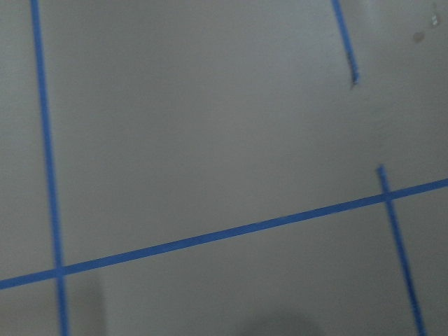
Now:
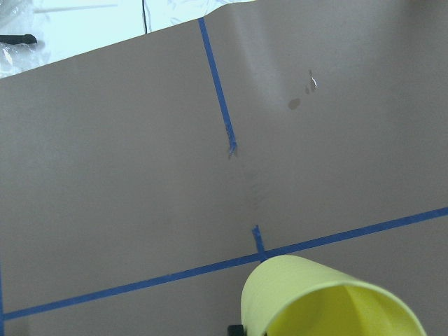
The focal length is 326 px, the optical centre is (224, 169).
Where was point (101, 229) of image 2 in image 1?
[195, 161]
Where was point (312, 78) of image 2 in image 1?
[435, 12]
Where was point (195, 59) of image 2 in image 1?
out of view
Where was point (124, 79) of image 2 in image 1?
out of view
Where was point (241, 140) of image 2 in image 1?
[363, 70]
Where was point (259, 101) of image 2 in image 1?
[381, 29]
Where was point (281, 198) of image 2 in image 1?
[407, 136]
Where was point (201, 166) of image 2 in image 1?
[318, 95]
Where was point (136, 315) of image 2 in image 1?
[245, 262]
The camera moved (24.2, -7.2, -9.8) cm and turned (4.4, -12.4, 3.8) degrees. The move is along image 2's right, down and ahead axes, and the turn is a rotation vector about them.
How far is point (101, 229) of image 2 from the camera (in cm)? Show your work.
In image 1: (195, 161)
Lens distortion: small
Without the rotation = (195, 161) rotated by (-4.4, 12.4, -3.8) degrees = (266, 186)
Disparity in x = 266 - 101 = 165 px
Pixels from centre = 266 - 224 = 42 px
Depth = (focal length * move right - pixels from centre * move ahead) / disparity = (326 * 24.2 - 42 * (-9.8)) / 165 = (7889.2 - (-411.6)) / 165 = 8300.8 / 165 = 50.3 cm
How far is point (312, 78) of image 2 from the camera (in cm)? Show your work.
In image 1: (435, 12)
Lens distortion: small
Without the rotation = (435, 12) rotated by (-4.4, 12.4, -3.8) degrees = (529, -1)
Disparity in x = 529 - 312 = 217 px
Pixels from centre = 529 - 224 = 305 px
Depth = (focal length * move right - pixels from centre * move ahead) / disparity = (326 * 24.2 - 305 * (-9.8)) / 217 = (7889.2 - (-2989)) / 217 = 10878.2 / 217 = 50.1 cm
